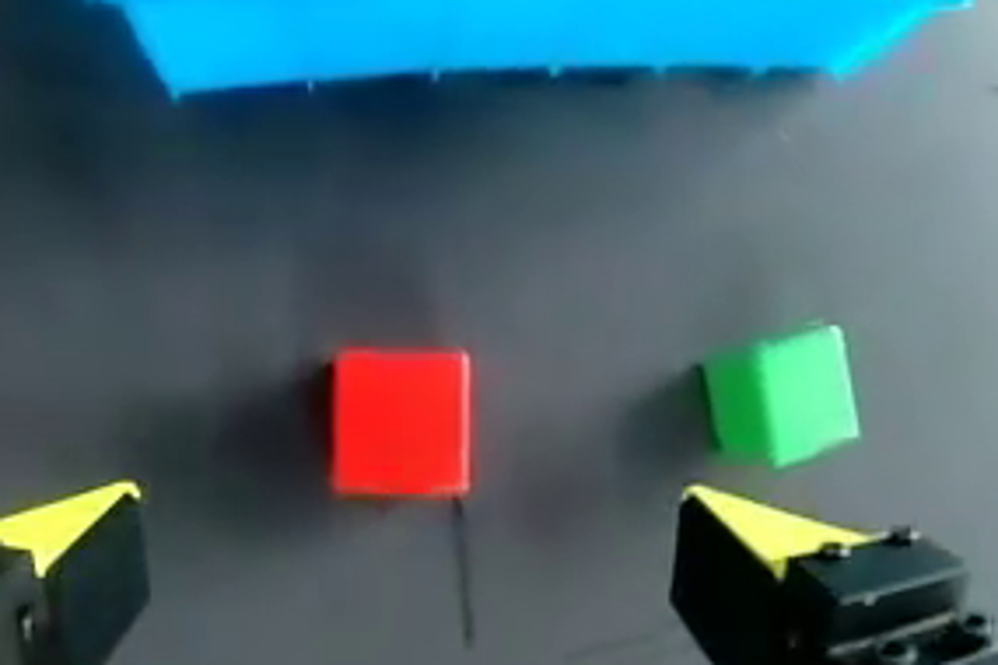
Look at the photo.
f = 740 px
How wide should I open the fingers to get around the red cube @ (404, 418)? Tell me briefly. Something like 3.1 centimeters.
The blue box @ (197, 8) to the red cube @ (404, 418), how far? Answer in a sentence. My estimate is 9.9 centimeters.
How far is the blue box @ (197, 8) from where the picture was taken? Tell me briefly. Roughly 15.0 centimeters.
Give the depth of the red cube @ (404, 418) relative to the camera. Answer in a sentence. I'd estimate 15.5 centimeters.
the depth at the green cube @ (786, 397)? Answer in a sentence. It's roughly 16.2 centimeters from the lens.
